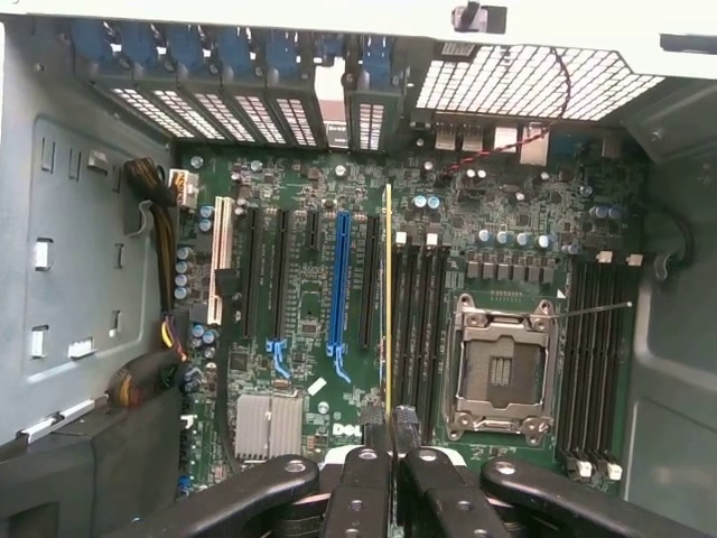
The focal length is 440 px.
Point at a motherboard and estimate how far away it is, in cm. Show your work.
Location: (504, 246)
Edge pixels: (190, 317), (632, 315)
Size in pixels = sqrt((632 - 190)^2 + (317 - 315)^2) = 442 px
Real size: about 30.9 cm
Depth = focal length * real size / size in pixels = 440 * 30.9 / 442 = 30.8 cm
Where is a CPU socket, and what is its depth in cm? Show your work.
Location: (499, 374)
Edge pixels: (496, 431), (504, 312)
Size in pixels = sqrt((504 - 496)^2 + (431 - 312)^2) = 119 px
Real size: about 8.3 cm
Depth = focal length * real size / size in pixels = 440 * 8.3 / 119 = 30.7 cm
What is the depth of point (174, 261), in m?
0.305
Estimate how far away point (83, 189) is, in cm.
21.4
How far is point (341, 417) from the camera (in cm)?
31.1
